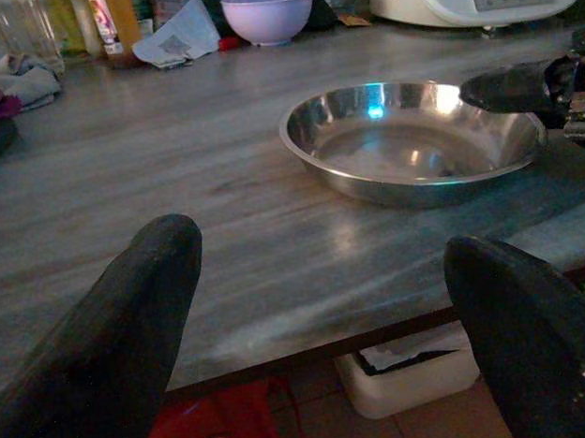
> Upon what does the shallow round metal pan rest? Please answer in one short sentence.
The metal pan rests on a grey, streaked countertop.
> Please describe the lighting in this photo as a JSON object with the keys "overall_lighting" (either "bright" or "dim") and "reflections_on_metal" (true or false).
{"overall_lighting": "dim", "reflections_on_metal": true}
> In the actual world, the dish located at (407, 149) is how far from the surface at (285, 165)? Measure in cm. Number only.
8.2
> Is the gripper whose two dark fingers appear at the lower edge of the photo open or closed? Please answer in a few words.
The gripper is open.
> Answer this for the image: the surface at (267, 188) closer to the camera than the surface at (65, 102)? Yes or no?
yes
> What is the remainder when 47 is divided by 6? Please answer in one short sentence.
The remainder when 47 is divided by 6 is 5.
